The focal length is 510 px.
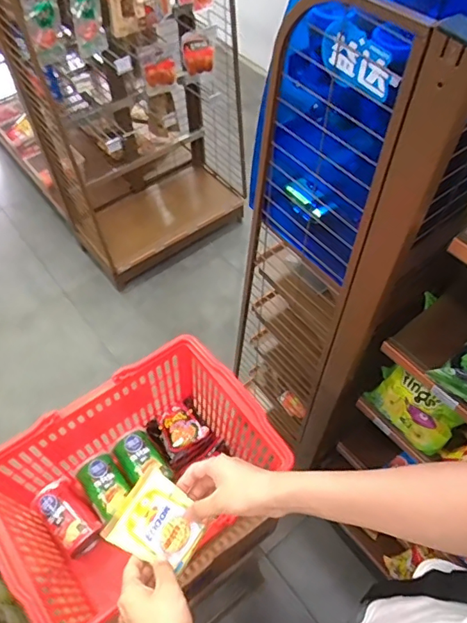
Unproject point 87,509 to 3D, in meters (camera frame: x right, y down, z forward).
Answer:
(-0.250, 0.339, 0.864)

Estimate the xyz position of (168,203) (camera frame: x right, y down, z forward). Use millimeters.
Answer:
(-293, -489, 2305)

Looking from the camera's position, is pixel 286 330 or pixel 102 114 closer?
pixel 286 330

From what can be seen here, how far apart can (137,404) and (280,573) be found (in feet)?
3.083

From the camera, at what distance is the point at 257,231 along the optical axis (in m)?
0.914

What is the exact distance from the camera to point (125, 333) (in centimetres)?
197.9

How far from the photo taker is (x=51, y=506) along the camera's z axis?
0.842 meters

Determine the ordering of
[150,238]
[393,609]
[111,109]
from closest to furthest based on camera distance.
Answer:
[393,609] < [111,109] < [150,238]

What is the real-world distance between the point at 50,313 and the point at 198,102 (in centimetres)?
103.1

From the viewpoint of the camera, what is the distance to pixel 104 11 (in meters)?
1.397

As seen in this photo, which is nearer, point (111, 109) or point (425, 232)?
point (425, 232)

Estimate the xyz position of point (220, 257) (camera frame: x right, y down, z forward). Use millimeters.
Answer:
(-55, -233, 2183)

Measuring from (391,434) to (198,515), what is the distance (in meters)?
0.562

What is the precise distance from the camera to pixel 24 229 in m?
2.232

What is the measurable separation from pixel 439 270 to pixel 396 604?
0.625 m

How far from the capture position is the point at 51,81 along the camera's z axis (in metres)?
1.757

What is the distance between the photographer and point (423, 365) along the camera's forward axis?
2.653ft

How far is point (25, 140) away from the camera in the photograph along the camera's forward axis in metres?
2.292

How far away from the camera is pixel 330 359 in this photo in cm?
97.2

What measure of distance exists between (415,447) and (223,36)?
4.799 ft

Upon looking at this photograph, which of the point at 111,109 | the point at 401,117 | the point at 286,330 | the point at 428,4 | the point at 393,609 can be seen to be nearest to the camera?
the point at 401,117

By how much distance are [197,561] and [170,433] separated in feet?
0.732
